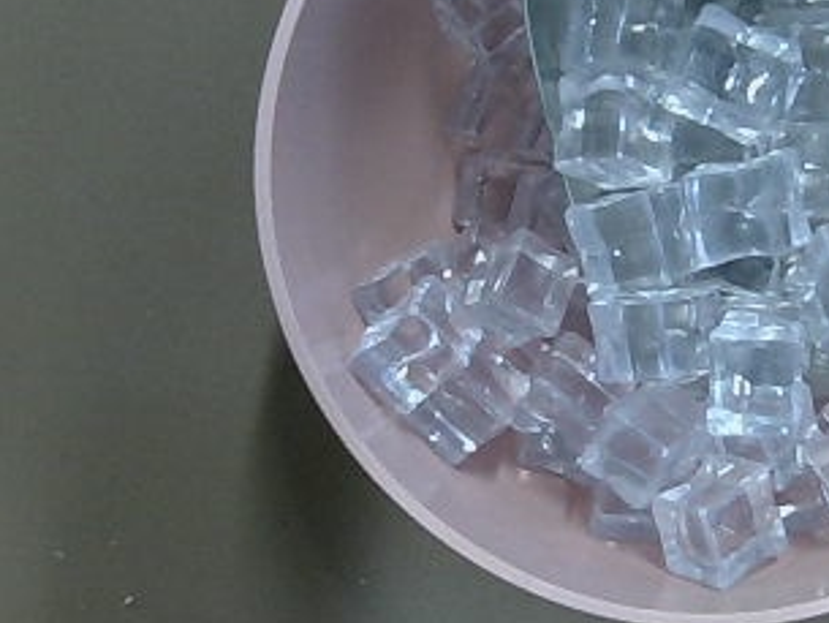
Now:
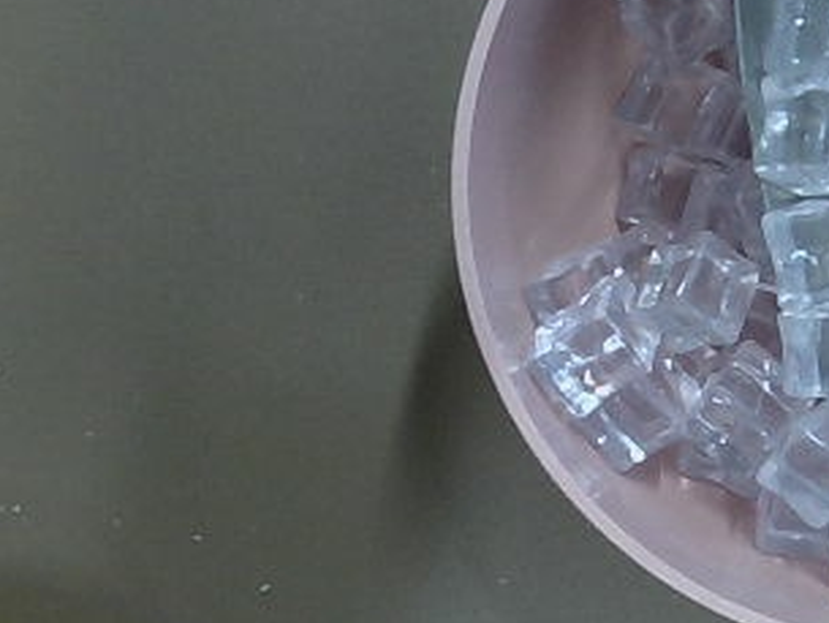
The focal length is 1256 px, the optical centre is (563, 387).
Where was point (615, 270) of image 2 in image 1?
[444, 271]
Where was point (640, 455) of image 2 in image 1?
[472, 449]
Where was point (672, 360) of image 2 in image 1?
[503, 356]
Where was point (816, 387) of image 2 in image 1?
[630, 373]
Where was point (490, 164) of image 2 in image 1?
[302, 171]
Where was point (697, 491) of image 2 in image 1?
[537, 482]
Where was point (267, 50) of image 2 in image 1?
[108, 74]
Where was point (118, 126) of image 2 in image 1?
out of view
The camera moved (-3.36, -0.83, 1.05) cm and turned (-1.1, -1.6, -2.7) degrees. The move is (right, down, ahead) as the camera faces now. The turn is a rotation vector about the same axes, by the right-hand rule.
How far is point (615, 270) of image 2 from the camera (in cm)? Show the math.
Same point in image 1: (444, 271)
Lens distortion: small
With the camera's turn undone = (444, 271) rotated by (1.1, 1.6, 2.7) degrees = (485, 242)
Disparity in x = 485 − 615 = -130 px
Pixels from centre = 485 − 563 = -78 px
Depth = (focal length × move right − pixels from centre × move ahead) ÷ disparity = (1256 × (-3.36) − (-78) × 1.05) ÷ (-130) = (-4220.16 − (-81.9)) ÷ (-130) = -4138.26 ÷ (-130) = 31.8 cm
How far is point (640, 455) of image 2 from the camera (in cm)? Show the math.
Same point in image 1: (472, 449)
Lens distortion: small
With the camera's turn undone = (472, 449) rotated by (1.1, 1.6, 2.7) degrees = (505, 421)
Disparity in x = 505 − 640 = -135 px
Pixels from centre = 505 − 563 = -58 px
Depth = (focal length × move right − pixels from centre × move ahead) ÷ disparity = (1256 × (-3.36) − (-58) × 1.05) ÷ (-135) = (-4220.16 − (-60.9)) ÷ (-135) = -4159.26 ÷ (-135) = 30.8 cm
